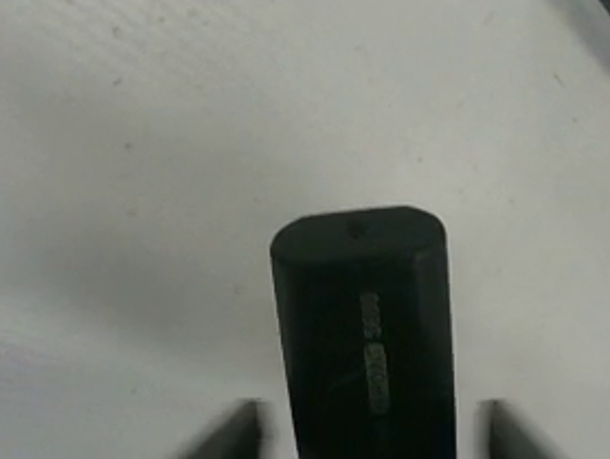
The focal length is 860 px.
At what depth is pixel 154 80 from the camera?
0.29m

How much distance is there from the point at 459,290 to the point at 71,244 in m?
0.20

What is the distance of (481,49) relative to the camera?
38.0 cm

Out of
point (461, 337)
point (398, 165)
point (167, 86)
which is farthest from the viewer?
point (461, 337)

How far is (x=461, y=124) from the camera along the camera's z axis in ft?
1.27

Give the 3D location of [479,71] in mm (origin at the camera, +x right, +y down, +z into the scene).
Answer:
(78, -70, 384)

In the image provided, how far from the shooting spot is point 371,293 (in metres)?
0.12

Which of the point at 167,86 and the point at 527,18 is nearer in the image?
the point at 167,86

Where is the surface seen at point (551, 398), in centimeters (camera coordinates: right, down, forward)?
(15.2, 10.4, 50.6)

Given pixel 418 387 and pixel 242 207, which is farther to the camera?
pixel 242 207

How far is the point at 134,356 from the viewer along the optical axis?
1.052 ft

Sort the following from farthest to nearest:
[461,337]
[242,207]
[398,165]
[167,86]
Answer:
[461,337]
[398,165]
[242,207]
[167,86]

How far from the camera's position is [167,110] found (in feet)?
0.99

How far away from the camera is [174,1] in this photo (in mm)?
291

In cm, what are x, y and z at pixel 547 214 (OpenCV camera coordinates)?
(12.9, -0.8, 44.6)

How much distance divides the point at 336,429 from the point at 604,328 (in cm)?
43.0

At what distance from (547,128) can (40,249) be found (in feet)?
0.83

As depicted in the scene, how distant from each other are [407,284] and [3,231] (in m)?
0.19

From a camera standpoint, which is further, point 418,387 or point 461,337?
point 461,337

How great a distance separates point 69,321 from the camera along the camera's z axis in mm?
301

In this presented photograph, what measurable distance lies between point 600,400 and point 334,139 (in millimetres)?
310

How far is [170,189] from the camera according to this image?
30.9 cm

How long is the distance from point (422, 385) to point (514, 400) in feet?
1.24
